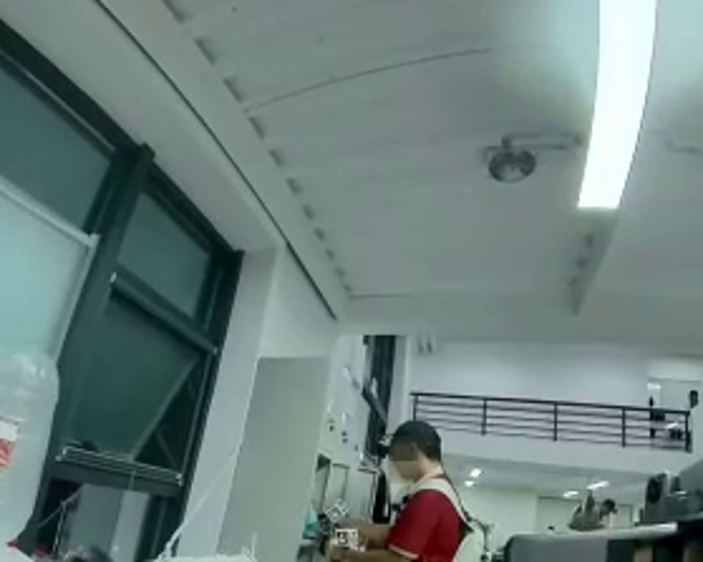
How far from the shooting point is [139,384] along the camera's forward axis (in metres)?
1.627

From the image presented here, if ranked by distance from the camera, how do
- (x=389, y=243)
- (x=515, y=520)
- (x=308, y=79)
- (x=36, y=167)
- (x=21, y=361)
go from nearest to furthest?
(x=21, y=361) < (x=36, y=167) < (x=308, y=79) < (x=389, y=243) < (x=515, y=520)

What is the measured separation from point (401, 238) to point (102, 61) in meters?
2.004

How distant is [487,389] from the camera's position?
869.8cm

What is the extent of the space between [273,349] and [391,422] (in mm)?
6076

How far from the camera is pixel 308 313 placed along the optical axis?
2.823 meters

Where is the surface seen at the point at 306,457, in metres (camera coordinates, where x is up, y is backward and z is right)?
(-0.794, -1.644, -0.168)

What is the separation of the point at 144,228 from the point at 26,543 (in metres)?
1.597

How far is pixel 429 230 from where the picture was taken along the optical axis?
105.05 inches

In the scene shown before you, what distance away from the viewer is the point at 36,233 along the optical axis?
112.7 cm

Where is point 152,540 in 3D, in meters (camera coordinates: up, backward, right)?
(-1.320, -1.458, -0.943)

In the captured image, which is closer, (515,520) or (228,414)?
(228,414)

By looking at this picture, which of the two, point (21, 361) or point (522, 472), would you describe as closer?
point (21, 361)

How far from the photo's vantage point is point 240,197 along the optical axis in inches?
80.22

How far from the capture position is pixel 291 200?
2.438 metres

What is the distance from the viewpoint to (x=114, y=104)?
4.842ft

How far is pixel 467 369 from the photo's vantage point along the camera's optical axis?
29.540 ft

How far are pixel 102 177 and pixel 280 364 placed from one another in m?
1.283

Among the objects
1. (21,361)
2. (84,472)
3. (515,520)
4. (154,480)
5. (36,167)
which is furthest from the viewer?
(515,520)

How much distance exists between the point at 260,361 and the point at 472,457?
7.598 m

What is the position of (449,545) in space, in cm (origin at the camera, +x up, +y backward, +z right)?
(-91.5, -125.9, 43.6)

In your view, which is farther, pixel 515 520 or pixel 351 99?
pixel 515 520

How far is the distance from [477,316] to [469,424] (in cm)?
618.0
